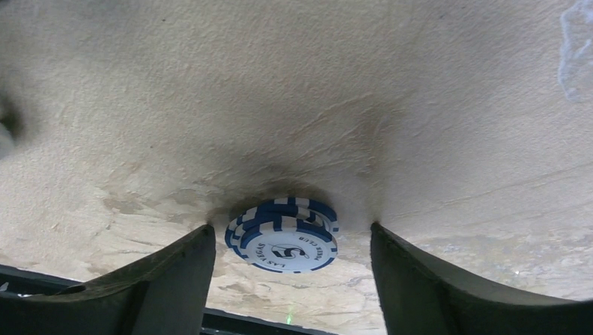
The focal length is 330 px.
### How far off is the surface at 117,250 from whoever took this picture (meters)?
Roughly 0.170 m from the viewpoint.

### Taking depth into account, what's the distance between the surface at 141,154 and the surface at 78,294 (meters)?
About 0.060 m.

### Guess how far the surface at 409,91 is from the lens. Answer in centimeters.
The surface at 409,91 sits about 9.4 cm away.

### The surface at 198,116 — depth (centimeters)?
About 10.2 cm.

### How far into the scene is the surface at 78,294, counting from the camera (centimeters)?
I'd estimate 6.4 cm.

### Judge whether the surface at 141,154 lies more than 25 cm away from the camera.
No.

